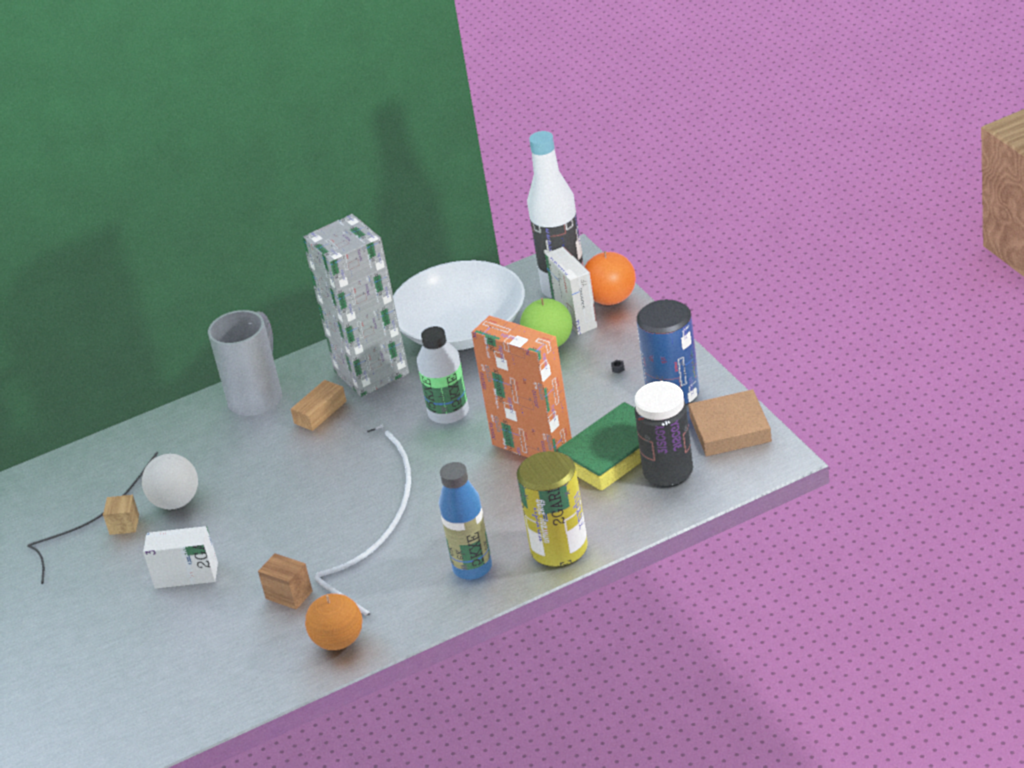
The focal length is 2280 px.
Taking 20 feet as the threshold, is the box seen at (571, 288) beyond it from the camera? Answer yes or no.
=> no
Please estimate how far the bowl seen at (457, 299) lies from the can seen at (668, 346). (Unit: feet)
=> roughly 1.3 feet
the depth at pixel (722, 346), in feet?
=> roughly 13.0 feet
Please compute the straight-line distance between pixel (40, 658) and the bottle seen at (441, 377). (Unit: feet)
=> roughly 1.9 feet
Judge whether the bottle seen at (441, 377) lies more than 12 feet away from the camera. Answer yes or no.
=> no
